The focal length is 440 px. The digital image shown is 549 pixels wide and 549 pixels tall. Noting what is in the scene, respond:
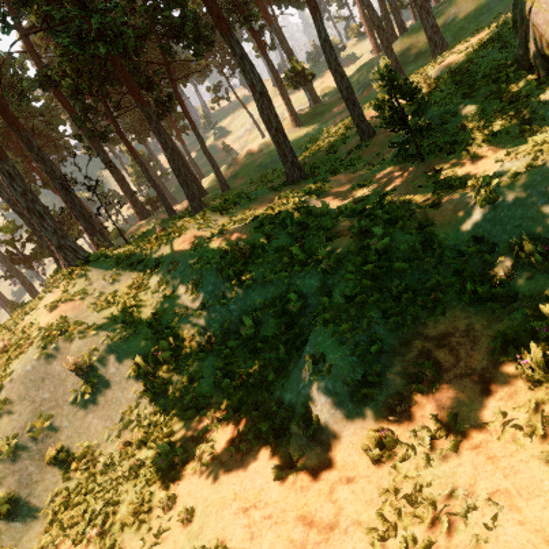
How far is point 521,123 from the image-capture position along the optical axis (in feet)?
40.6

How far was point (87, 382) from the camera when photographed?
13.6 metres

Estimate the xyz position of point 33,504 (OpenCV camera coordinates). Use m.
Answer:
(-6.05, 5.74, 11.69)

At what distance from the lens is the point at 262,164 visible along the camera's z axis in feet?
131

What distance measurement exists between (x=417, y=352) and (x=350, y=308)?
5.69 ft

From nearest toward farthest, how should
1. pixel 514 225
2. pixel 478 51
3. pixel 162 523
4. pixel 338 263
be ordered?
pixel 514 225, pixel 162 523, pixel 338 263, pixel 478 51

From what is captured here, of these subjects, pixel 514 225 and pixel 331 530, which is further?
pixel 514 225

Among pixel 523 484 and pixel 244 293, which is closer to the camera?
pixel 523 484

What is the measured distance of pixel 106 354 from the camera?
550 inches

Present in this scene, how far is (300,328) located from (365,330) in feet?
8.23

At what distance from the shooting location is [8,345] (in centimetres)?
1555

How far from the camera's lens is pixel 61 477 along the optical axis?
12.2m

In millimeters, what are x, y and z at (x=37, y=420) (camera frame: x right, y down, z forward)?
(-6792, 4135, 13163)

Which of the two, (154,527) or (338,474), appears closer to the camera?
(338,474)

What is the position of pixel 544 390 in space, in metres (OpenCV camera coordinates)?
(4.08, 1.73, 6.59)

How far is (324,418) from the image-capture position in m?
8.50

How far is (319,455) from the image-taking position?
8.31m

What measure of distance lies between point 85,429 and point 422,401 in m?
9.79

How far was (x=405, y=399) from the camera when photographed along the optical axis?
26.4 feet

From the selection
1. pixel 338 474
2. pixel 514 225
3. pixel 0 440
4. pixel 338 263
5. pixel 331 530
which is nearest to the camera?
pixel 331 530

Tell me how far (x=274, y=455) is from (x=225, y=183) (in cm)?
3223

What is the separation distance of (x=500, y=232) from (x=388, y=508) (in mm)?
5855

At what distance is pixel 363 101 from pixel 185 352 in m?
32.7
